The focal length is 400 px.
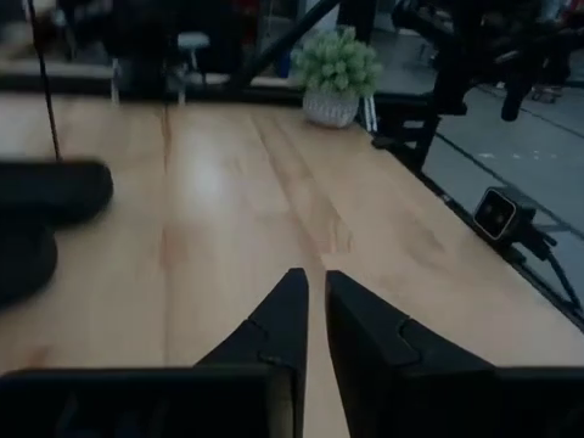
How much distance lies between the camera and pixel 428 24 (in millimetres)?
909

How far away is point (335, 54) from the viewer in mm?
608

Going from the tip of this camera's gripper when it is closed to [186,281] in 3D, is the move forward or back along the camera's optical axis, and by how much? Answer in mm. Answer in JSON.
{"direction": "forward", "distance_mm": 211}

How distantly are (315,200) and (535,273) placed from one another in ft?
0.778

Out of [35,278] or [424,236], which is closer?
[35,278]

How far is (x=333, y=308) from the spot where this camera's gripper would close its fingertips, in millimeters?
17

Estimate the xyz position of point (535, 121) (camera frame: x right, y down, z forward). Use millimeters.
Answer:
(2425, -975, 3965)

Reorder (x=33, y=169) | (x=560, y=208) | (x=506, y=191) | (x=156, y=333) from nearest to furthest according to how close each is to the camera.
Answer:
(x=156, y=333)
(x=33, y=169)
(x=506, y=191)
(x=560, y=208)

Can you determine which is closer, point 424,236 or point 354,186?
point 424,236

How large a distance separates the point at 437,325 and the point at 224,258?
187 millimetres

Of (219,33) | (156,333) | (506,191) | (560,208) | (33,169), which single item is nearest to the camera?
(156,333)

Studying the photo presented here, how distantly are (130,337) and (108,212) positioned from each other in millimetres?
164

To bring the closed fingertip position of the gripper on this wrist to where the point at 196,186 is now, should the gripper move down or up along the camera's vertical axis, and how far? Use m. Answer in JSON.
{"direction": "up", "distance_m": 0.057}

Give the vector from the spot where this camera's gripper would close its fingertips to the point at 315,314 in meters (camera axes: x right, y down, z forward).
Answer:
(0.011, 0.055, 0.200)

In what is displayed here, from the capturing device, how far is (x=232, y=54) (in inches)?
79.68

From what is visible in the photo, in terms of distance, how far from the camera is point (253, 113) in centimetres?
69.5

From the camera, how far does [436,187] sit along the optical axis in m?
0.534

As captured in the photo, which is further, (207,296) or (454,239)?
(454,239)

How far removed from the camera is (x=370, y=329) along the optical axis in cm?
7.1

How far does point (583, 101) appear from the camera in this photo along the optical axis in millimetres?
4690

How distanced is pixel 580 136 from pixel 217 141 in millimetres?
4269

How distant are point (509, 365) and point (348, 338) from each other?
0.270 m

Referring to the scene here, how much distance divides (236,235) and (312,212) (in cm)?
9.7

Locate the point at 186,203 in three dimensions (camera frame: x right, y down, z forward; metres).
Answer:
(-0.113, -0.016, 0.418)

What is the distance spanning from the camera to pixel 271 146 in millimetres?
578

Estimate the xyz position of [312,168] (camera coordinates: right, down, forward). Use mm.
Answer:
(26, -68, 535)

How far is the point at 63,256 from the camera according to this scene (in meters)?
0.325
